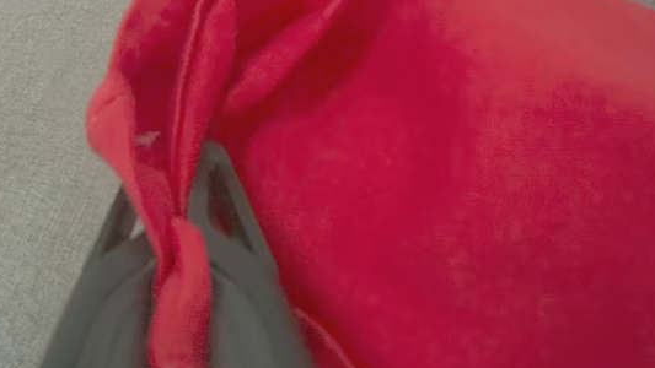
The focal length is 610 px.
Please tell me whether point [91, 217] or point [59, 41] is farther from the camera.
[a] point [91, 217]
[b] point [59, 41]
b
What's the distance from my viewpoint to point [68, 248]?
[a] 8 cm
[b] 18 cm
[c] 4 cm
b
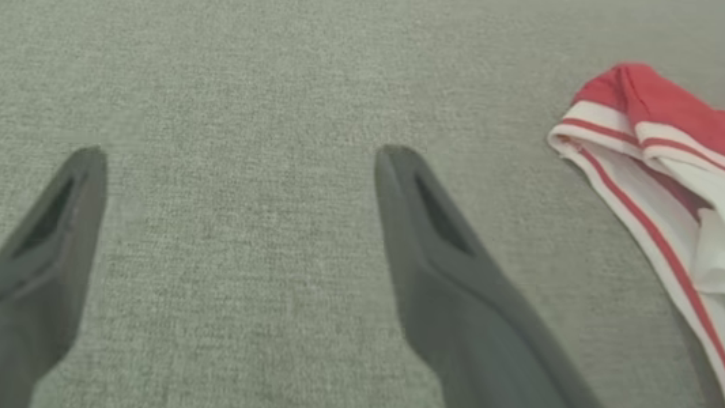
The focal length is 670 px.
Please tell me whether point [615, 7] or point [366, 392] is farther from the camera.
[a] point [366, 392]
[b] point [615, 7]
b
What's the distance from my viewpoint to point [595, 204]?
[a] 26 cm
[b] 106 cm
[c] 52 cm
a
